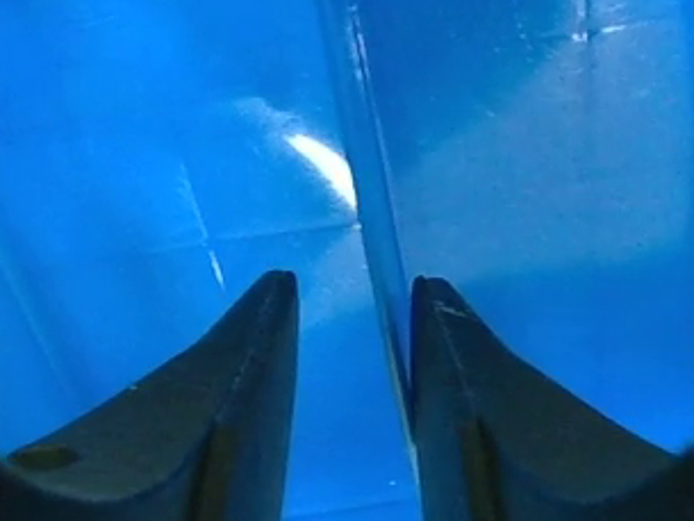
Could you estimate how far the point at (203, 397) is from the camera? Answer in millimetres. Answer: 94 millimeters
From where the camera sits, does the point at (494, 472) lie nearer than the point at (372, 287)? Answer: yes
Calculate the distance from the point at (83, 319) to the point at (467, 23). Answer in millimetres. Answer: 103 millimeters
